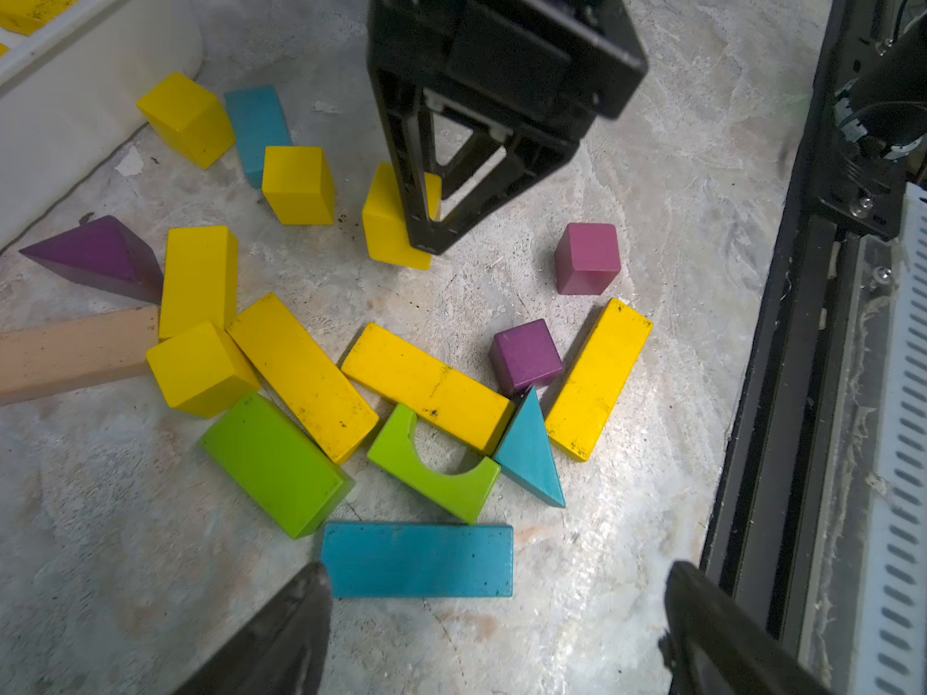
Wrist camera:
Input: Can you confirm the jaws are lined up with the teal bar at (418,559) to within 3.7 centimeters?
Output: nope
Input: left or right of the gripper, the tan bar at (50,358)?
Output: I'd say left.
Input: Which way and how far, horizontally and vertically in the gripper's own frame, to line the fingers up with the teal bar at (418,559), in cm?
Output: It's 3.7 centimeters left and 7.5 centimeters down in the gripper's frame.
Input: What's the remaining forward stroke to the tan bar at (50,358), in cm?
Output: 10.4 centimeters more.
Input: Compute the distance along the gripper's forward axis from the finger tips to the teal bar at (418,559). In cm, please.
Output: Looks like 6.1 centimeters.
